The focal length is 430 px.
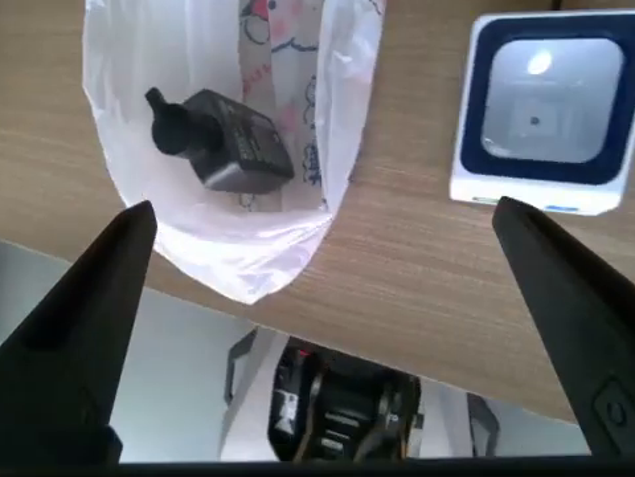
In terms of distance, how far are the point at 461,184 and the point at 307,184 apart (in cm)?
12.7

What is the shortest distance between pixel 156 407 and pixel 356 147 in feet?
4.258

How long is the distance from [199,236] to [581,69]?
241mm

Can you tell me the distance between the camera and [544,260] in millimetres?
104

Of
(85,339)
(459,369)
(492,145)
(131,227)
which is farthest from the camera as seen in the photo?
(459,369)

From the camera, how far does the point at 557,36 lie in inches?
9.48

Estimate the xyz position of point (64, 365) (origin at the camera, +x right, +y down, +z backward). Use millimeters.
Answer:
(-45, 22, -73)

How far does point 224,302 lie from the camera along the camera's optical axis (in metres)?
0.377

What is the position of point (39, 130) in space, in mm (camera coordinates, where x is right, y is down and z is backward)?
(-308, -120, -456)

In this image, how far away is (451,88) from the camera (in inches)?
12.47

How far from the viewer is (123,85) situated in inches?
13.97

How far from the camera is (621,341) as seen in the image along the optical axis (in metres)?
0.081

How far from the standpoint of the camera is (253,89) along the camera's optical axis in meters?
0.362

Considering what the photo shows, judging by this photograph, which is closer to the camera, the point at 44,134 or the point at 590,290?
the point at 590,290

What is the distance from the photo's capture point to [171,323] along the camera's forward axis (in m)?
1.299

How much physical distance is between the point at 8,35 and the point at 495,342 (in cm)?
59.1

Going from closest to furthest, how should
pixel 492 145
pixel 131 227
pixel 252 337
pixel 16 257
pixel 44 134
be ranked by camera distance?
pixel 131 227, pixel 492 145, pixel 44 134, pixel 252 337, pixel 16 257

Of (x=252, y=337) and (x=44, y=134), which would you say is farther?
(x=252, y=337)

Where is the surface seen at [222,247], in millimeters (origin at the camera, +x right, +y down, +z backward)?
(-62, 5, -280)

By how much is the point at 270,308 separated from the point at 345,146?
0.503ft

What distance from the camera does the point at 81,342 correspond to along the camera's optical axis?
0.258ft

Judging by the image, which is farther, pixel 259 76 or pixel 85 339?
pixel 259 76

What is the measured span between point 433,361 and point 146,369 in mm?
1237
